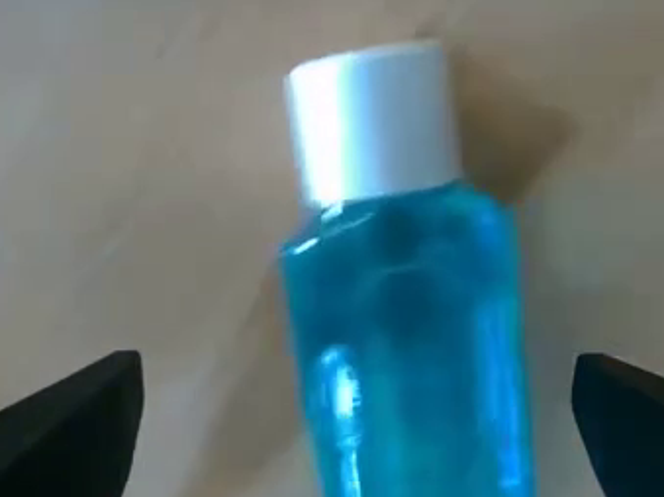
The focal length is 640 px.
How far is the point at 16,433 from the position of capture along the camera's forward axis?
70mm

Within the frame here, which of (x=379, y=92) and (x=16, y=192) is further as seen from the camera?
(x=16, y=192)

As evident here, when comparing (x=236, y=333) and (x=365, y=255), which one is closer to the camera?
(x=365, y=255)

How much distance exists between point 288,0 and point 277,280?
4.7 centimetres

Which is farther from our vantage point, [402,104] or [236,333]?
[236,333]

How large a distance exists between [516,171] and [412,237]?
0.095ft

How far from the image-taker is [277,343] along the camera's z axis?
0.385 feet

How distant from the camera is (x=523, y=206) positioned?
112mm

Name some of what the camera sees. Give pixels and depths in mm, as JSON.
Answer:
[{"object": "teal tube", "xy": [404, 341], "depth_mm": 96}]

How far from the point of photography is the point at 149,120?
0.357 ft

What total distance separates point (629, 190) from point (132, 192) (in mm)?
86

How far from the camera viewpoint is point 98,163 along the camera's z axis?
0.11 metres

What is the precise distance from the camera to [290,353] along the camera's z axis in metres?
0.12

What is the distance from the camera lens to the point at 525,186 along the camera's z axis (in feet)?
0.36

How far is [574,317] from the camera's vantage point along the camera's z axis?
11.6 cm

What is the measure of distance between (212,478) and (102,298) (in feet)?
0.14

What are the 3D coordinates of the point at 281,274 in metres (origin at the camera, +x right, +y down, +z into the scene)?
(-0.009, 0.005, 0.114)

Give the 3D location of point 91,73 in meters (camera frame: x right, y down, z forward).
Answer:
(-0.041, -0.030, 0.107)
